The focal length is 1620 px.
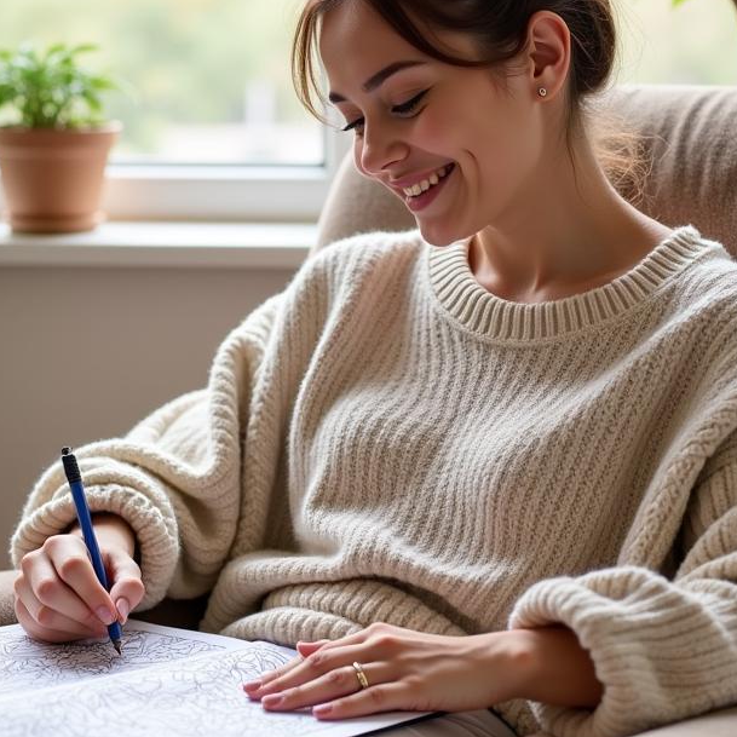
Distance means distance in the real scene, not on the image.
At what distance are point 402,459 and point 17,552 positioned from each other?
0.37m

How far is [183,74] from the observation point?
8.18 ft

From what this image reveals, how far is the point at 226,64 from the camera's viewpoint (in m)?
2.49

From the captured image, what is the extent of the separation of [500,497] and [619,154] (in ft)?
1.39

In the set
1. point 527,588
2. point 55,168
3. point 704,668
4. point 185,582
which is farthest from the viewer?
point 55,168

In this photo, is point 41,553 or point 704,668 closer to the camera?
point 704,668

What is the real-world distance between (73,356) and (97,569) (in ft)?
3.13

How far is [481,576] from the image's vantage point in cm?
140

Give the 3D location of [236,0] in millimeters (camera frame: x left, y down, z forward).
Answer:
(203, -566, 2466)

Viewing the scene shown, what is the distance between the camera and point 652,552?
1.29 m

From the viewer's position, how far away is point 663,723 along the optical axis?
3.83ft

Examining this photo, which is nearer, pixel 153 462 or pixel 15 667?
pixel 15 667

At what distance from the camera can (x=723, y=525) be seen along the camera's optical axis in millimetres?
1244

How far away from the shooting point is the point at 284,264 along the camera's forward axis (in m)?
2.25

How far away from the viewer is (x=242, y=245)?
2.25 metres

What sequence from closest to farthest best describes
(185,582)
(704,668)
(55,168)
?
(704,668) < (185,582) < (55,168)

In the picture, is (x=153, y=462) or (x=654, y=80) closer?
(x=153, y=462)

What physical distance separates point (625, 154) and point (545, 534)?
0.45m

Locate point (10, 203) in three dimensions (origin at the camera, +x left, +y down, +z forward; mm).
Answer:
(520, -239, 2320)

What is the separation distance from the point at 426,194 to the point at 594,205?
0.52 feet

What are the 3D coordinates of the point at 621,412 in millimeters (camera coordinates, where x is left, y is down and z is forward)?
(-211, 36, 1367)

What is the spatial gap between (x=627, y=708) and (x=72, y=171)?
1389 millimetres

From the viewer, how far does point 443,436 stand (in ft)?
4.87
